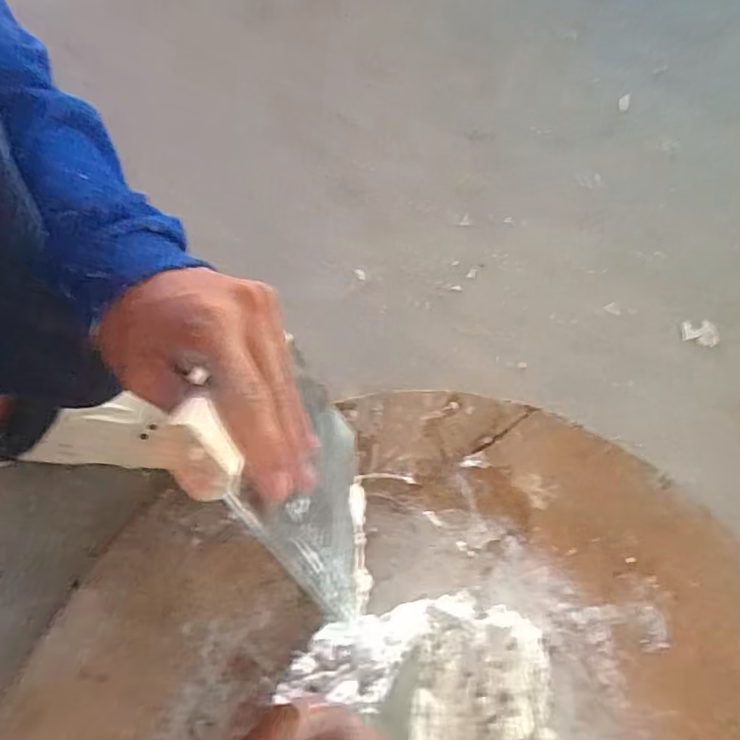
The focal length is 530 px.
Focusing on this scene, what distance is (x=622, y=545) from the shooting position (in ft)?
1.392

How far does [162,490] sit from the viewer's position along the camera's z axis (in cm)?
48.8

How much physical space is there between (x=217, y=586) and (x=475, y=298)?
0.342 metres

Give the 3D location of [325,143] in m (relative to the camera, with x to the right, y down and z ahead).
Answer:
(-0.052, -0.287, 0.638)

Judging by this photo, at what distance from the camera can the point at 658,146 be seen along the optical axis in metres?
0.598

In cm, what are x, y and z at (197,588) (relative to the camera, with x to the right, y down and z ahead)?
(-12.6, 16.0, 45.5)

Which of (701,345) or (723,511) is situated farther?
(701,345)

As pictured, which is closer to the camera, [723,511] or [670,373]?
[723,511]

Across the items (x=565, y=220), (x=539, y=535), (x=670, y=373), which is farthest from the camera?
(x=565, y=220)

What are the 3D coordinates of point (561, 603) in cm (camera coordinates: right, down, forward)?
(14.9, 17.3, 41.6)

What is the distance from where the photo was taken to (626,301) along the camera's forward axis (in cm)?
52.4

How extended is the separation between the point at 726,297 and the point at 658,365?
0.122 metres

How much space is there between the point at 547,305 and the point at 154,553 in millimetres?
416

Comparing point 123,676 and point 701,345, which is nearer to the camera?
point 123,676

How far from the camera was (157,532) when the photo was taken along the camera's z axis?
0.477 m

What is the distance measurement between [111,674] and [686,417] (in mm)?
504

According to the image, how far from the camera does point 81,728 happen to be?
16.93 inches

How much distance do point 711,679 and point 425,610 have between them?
212 mm

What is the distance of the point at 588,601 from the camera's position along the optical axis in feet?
1.360

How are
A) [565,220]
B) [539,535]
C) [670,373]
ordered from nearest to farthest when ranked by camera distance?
[539,535]
[670,373]
[565,220]

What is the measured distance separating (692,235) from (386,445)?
0.428 m

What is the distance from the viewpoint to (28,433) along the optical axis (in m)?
0.452

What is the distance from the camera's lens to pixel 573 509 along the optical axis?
0.439 meters
